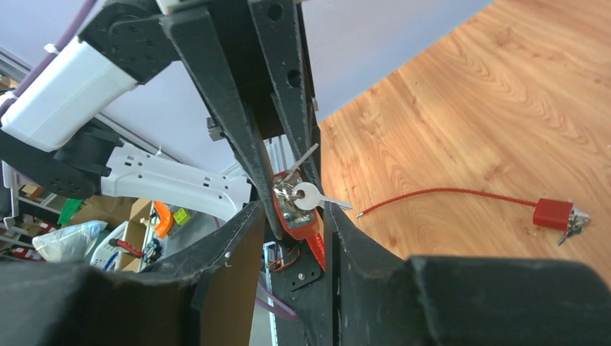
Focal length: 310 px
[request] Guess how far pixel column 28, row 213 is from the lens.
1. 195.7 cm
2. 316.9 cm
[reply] 2. 316.9 cm
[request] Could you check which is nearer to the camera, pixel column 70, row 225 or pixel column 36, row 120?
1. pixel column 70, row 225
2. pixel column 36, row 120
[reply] 2. pixel column 36, row 120
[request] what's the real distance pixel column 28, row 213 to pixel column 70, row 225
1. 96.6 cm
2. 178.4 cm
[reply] 1. 96.6 cm
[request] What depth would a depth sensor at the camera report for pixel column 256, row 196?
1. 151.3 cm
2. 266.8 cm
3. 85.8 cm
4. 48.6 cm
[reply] 4. 48.6 cm
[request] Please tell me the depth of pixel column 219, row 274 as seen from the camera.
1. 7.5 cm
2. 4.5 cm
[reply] 1. 7.5 cm
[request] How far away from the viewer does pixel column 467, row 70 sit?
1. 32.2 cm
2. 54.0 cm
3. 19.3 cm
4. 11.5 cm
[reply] 2. 54.0 cm
